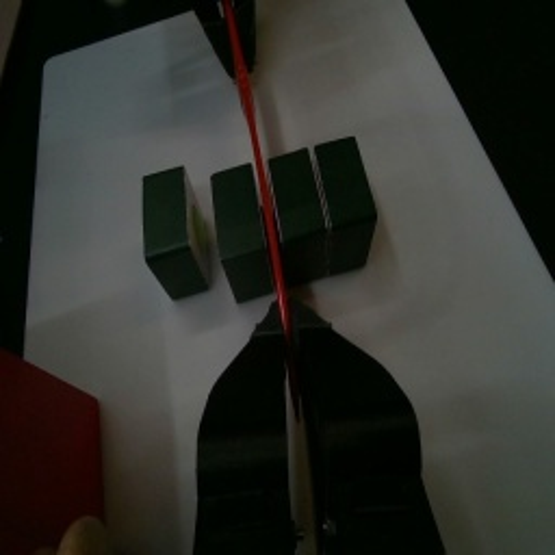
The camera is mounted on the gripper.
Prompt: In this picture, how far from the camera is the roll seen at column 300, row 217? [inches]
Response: Around 5.7 in.

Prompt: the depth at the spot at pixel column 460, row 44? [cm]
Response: Around 22.7 cm.

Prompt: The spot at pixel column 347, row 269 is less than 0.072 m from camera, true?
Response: No.

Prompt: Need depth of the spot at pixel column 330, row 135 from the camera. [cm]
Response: Around 20.7 cm.

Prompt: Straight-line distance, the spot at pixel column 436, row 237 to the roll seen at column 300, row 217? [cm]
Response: Around 8.1 cm.

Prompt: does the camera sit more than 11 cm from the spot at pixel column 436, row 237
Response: Yes.

